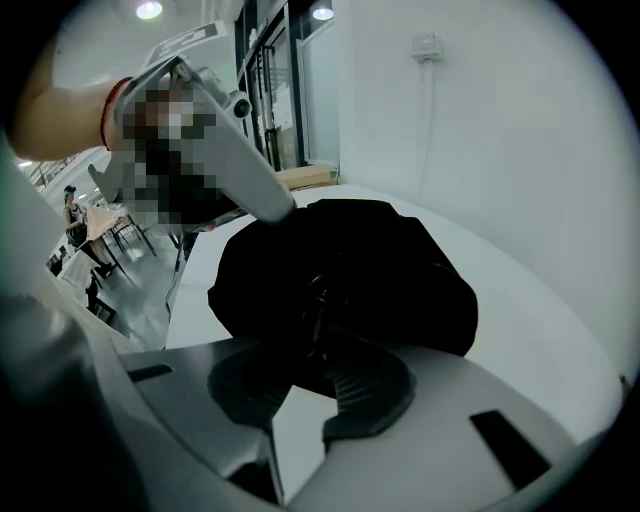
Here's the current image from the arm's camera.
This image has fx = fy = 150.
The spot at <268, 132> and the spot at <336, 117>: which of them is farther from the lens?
The spot at <268, 132>
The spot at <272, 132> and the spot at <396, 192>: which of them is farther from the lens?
The spot at <272, 132>
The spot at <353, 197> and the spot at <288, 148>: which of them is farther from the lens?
The spot at <288, 148>
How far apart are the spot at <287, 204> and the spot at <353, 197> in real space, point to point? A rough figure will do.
Roughly 0.46 metres
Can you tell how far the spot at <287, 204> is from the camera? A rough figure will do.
Roughly 0.08 metres
